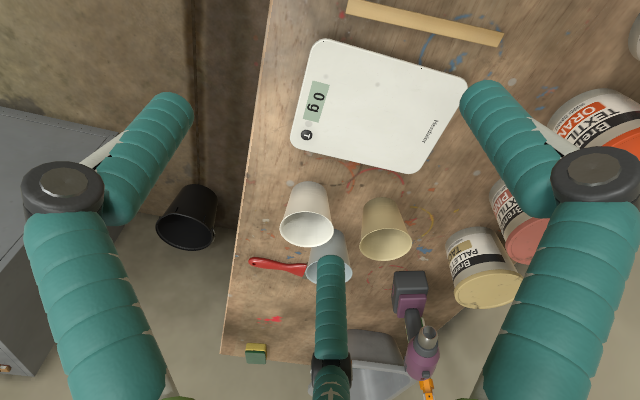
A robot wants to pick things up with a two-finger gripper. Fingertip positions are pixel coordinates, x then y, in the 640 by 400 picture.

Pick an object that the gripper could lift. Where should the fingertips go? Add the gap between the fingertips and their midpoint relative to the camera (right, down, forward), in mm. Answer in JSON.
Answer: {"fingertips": [[356, 221], [408, 216]], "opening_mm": 89, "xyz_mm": [107, 32, 572]}

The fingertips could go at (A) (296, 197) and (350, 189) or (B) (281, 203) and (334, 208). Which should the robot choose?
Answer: B

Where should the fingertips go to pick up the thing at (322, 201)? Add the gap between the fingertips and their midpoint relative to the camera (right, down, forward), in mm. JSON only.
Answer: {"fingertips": [[280, 206], [333, 201]], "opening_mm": 89, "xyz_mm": [-22, 6, 550]}

